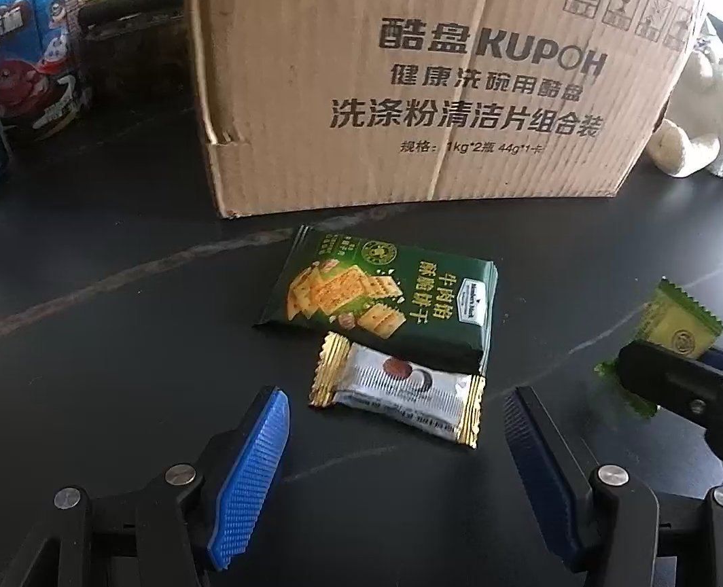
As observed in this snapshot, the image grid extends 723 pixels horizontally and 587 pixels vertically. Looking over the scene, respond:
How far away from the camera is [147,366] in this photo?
0.464ft

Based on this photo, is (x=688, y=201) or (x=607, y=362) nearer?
(x=607, y=362)

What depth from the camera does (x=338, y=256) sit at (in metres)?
0.166

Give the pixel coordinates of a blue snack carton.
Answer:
(38,50)

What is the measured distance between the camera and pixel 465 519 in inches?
4.53

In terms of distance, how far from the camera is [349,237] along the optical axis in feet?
0.570

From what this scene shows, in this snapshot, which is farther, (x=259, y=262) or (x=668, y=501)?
(x=259, y=262)

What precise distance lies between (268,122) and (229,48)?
35 millimetres

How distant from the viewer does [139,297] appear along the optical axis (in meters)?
0.160

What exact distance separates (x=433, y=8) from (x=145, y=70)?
9.44 inches

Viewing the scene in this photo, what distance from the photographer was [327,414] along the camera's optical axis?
0.447ft

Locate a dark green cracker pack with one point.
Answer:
(384, 301)

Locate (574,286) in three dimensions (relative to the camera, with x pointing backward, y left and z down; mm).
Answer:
(-178, -99, -3)

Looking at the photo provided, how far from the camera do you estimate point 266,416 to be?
4.15 inches

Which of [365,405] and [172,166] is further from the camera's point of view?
[172,166]

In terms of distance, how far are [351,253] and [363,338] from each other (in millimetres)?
39

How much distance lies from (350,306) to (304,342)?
2.2 cm

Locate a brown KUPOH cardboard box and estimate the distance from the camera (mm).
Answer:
(435, 64), 140 mm

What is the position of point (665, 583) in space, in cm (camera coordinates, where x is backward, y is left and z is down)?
(-9.2, -10.6, 10.7)

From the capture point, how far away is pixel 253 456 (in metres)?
0.092
